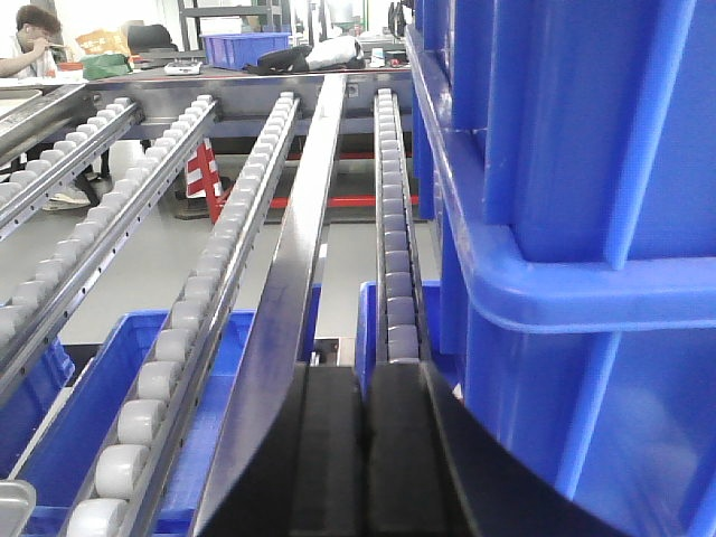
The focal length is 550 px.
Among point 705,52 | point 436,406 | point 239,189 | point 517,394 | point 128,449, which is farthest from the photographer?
point 239,189

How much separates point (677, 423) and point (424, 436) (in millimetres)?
185

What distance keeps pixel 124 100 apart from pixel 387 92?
1.623ft

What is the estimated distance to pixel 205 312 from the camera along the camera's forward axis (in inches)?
19.01

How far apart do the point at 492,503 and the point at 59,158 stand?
0.865 m

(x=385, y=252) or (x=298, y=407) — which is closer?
(x=298, y=407)

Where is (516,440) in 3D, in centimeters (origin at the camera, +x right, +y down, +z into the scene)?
(6.7, 8.1, 23.3)

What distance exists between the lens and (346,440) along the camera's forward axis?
0.086 meters

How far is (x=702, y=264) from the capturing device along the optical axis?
0.600ft

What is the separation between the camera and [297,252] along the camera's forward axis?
1.563ft

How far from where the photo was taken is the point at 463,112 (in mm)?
312

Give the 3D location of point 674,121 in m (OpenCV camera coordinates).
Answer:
(0.096, -0.039, 0.168)

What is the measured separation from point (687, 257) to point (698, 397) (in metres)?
0.065

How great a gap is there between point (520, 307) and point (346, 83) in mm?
916

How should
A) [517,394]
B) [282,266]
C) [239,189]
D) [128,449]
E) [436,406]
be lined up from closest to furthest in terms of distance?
1. [436,406]
2. [517,394]
3. [128,449]
4. [282,266]
5. [239,189]

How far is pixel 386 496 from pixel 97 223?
0.635 meters

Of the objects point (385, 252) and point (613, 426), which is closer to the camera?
point (613, 426)

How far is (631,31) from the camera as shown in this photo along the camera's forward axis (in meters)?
0.160

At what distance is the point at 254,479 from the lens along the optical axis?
0.251 feet

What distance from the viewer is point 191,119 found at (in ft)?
3.127

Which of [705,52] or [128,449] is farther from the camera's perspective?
[128,449]

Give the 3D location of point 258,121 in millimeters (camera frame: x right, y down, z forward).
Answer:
(-195, -252, 1073)

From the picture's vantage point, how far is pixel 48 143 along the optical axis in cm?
95.7
